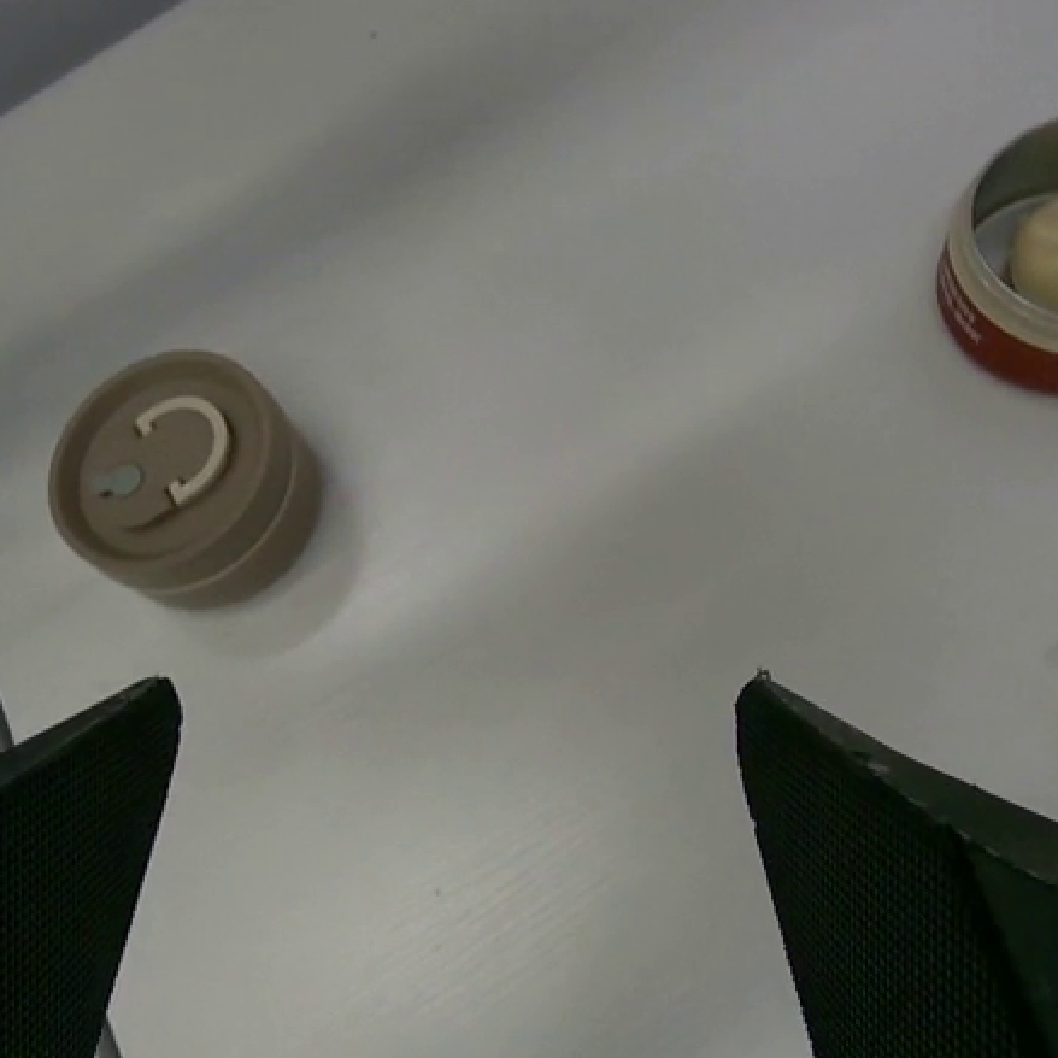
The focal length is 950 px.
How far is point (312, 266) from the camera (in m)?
0.536
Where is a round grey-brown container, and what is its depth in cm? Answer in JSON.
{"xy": [181, 490], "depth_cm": 42.6}
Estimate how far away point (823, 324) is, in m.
0.452
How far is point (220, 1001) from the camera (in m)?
0.405
